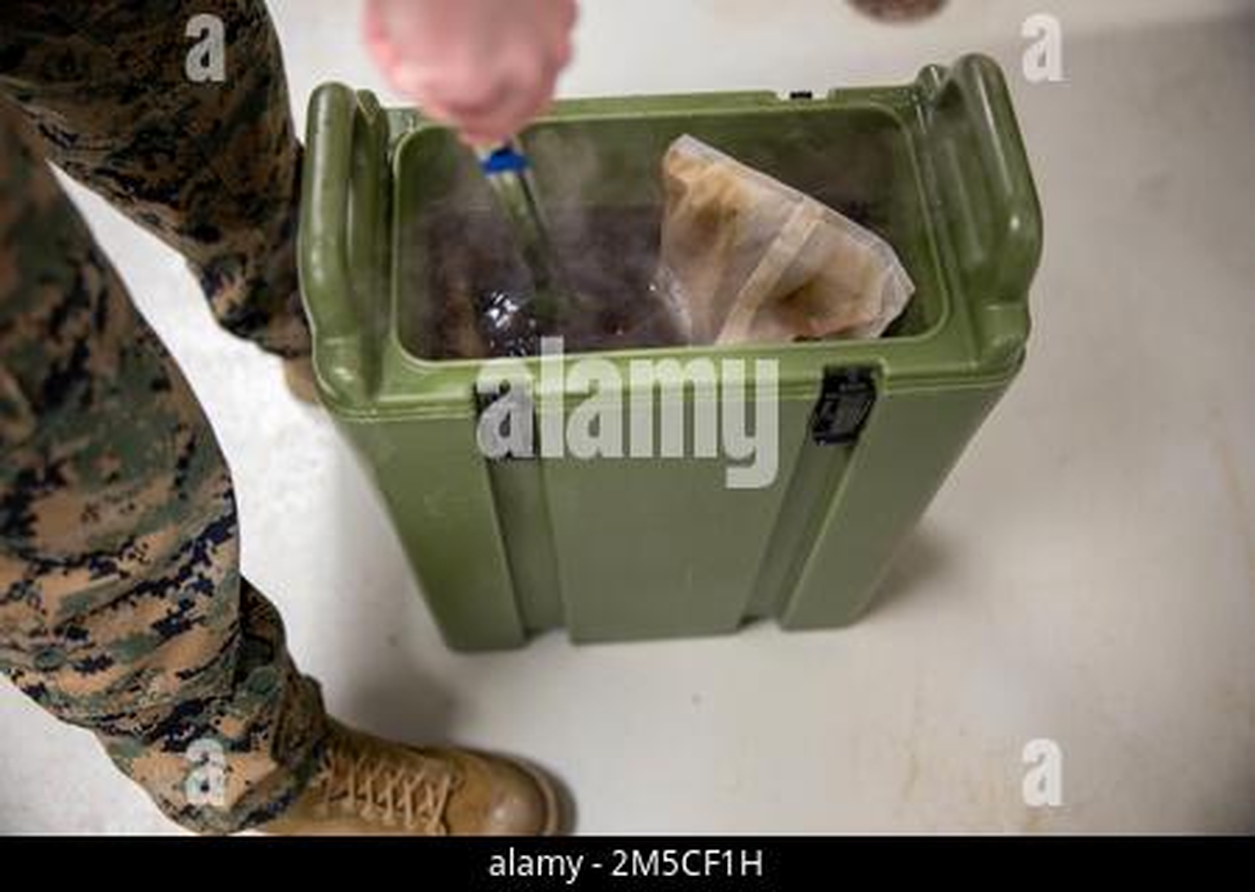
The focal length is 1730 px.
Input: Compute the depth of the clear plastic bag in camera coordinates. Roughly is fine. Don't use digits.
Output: forty-three inches
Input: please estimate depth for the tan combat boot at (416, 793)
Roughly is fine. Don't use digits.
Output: fifty-two inches
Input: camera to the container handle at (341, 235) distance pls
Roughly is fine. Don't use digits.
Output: forty inches
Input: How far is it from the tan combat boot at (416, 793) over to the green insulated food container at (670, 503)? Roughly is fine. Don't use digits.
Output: thirteen inches
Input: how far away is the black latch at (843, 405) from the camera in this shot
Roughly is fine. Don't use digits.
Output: forty-one inches
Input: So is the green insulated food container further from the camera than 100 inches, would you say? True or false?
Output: false
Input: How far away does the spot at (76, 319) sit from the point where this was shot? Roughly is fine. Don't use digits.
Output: thirty-four inches
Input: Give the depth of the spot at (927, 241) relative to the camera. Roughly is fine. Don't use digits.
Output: forty-three inches
